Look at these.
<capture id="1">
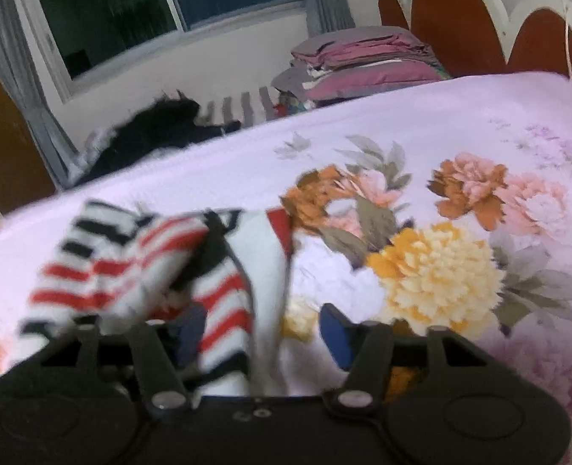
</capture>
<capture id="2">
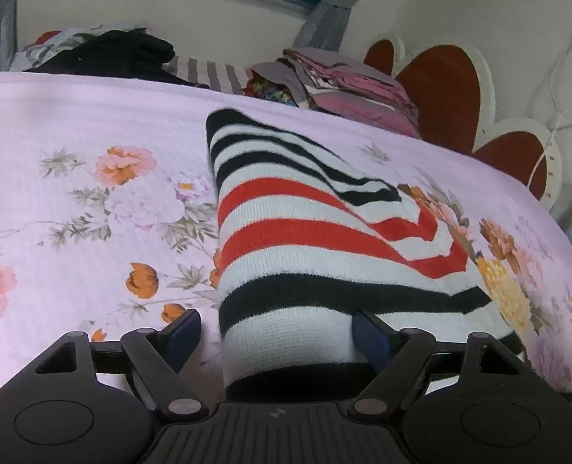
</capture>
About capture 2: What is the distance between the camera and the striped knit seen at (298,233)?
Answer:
6.5 inches
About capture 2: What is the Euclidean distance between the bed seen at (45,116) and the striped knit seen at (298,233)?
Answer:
13.1 inches
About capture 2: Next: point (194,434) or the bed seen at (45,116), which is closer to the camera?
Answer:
point (194,434)
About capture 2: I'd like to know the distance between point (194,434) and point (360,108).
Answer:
39.4 inches
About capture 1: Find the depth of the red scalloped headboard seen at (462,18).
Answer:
31.7 inches
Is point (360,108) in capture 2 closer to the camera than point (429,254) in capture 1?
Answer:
no
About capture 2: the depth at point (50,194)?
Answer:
7.9 inches
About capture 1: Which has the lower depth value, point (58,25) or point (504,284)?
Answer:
point (504,284)
